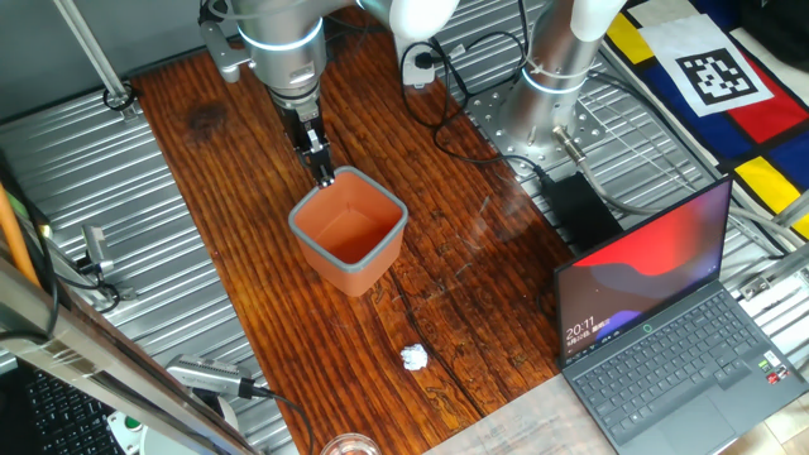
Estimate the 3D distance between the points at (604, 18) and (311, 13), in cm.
51.2
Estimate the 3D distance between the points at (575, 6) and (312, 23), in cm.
44.2
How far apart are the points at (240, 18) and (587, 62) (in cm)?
63.2
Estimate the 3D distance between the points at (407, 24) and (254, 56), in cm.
20.1
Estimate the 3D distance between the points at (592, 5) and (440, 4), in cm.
36.5
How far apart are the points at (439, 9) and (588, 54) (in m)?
0.470
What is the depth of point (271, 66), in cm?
70.6
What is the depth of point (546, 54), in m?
1.017
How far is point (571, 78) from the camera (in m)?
1.052
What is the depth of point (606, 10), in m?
0.913
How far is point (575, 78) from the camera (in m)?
1.056
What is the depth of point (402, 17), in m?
0.619
